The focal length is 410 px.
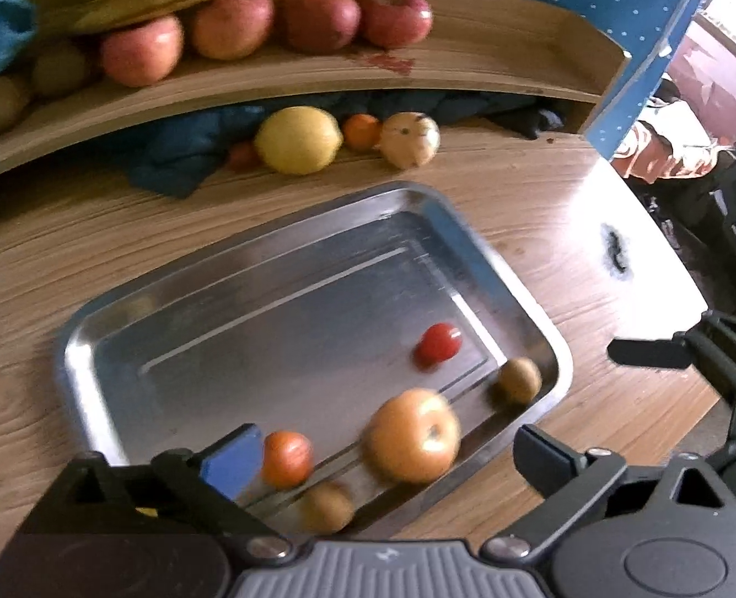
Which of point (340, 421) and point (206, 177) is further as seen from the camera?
point (206, 177)

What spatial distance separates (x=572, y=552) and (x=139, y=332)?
0.251 m

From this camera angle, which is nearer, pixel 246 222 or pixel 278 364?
pixel 278 364

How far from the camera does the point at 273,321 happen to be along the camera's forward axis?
24.8 cm

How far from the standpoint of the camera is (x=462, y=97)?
36.4 centimetres

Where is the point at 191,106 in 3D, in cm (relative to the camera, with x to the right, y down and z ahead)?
(-13.2, -14.4, 25.4)

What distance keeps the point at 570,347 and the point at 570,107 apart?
0.321 m

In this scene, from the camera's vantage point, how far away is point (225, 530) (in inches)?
2.38

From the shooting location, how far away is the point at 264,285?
25.8cm

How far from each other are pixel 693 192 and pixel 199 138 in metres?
2.054

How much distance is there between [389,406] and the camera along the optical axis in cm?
19.9

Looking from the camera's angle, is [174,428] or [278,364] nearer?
[174,428]

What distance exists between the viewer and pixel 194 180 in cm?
28.5

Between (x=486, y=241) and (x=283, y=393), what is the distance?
198 millimetres

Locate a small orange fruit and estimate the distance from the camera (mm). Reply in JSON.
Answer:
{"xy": [287, 458], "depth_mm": 186}

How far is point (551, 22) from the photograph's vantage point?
38.2 cm

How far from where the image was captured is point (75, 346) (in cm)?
19.9

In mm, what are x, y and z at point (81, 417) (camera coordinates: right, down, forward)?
(-164, 64, 178)
